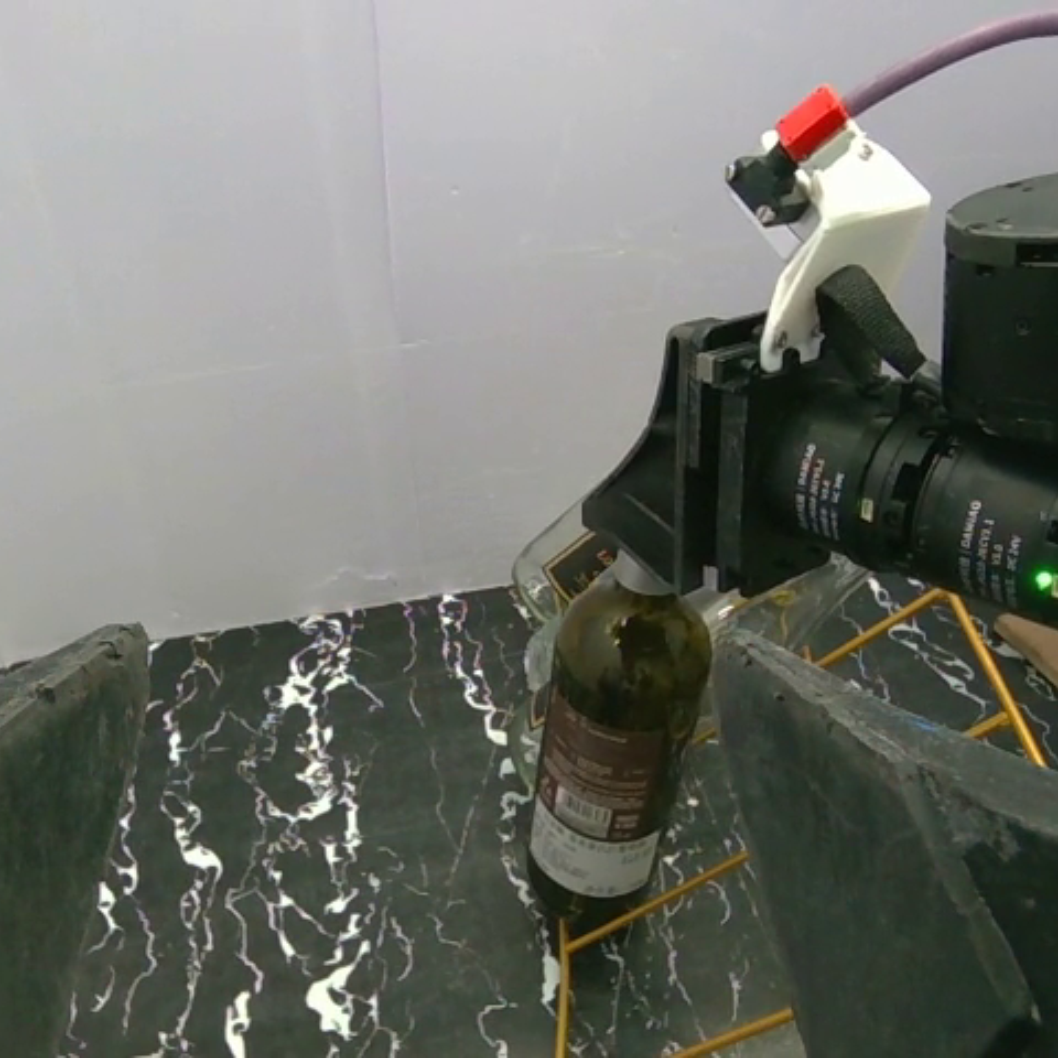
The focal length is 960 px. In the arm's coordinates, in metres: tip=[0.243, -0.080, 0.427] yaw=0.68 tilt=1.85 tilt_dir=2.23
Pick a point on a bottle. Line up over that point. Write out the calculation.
Bottle: pixel (631, 666)
Going straight down, the gripper lands: below the picture
Gap right in the picture ≈ 0.071 m
Gap up in the picture ≈ 0.200 m
Picture right, in the arm's axes = (cos(yaw), sin(yaw)) = (cos(0.68), sin(0.68)) = (0.778, 0.629)
Picture up, in the arm's axes = (-sin(yaw), cos(yaw)) = (-0.629, 0.778)
Move = gap right × picture right + gap up × picture up = 0.071 × (0.778, 0.629) + 0.200 × (-0.629, 0.778) = (-0.071, 0.200) m
Goal = tip + move = (0.243, -0.080) + (-0.071, 0.200) = (0.172, 0.120) m
Length of the move = √((-0.071)² + 0.200²) = 0.212 m
Lined up already (within 0.02 m)? 0.212 ≥ 0.02, so no
